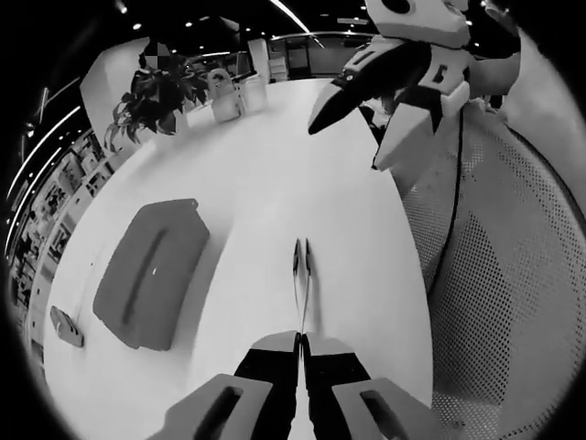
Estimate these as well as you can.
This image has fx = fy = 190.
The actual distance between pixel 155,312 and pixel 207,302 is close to 6 cm.
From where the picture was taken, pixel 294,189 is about 26 cm away.
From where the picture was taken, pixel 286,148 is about 34 cm away.
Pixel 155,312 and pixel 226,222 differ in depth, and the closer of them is pixel 155,312.
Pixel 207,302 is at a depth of 17 cm.
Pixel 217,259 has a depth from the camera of 20 cm.
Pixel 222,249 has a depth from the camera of 21 cm.
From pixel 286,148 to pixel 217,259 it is 25 cm.
